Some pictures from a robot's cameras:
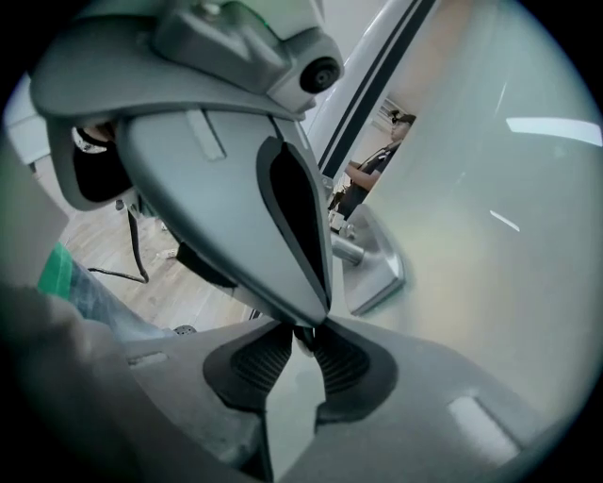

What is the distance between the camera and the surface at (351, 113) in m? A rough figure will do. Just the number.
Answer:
0.16
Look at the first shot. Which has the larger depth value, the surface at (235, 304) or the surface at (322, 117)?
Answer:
surface at (235, 304)
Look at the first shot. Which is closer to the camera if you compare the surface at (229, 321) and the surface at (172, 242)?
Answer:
surface at (229, 321)
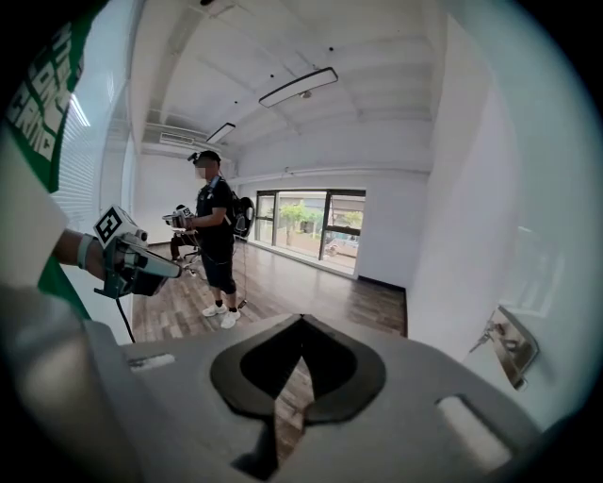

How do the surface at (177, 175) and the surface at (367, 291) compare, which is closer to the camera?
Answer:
surface at (367, 291)
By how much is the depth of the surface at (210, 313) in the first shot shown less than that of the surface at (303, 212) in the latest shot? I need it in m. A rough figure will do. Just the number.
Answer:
2.75
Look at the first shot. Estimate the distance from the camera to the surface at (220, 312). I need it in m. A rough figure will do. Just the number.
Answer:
0.85
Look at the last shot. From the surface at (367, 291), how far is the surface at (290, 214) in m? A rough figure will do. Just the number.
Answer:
2.67
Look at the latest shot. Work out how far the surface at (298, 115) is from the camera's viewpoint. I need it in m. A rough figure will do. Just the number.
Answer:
2.43
